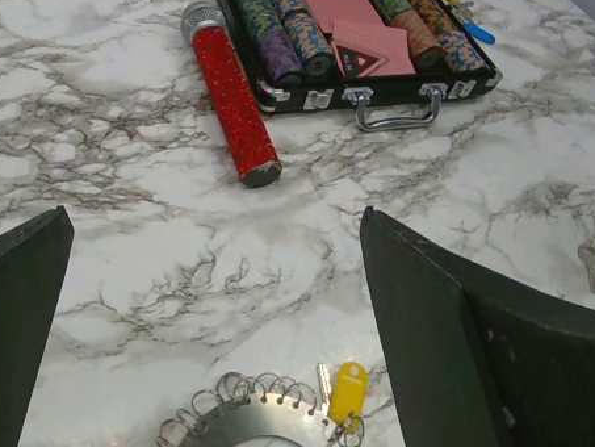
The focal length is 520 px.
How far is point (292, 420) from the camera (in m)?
0.352
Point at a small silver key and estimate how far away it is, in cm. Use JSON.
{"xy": [590, 257], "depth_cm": 49.4}
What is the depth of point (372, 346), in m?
0.399
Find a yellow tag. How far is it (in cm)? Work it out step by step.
Pixel: (351, 383)
Opposite edges: (343, 422), (354, 364)
Apparent span = √((354 − 343)² + (422 − 364)²) = 59 px
Real span ≈ 4.0 cm
Depth = focal length × real span ÷ apparent span = 520 × 4.0 ÷ 59 = 35.3 cm
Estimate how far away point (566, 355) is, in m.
0.058
